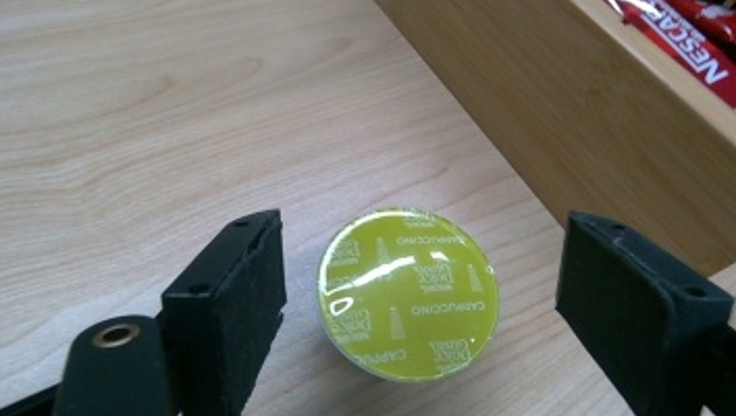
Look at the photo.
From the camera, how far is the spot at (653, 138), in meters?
0.14 m.
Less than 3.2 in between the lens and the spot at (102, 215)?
No.
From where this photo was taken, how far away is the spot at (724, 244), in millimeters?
133 mm.
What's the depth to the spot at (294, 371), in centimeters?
15 cm.
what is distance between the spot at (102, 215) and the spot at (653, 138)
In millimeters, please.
192 mm.
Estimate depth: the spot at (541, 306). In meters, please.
0.17 m.
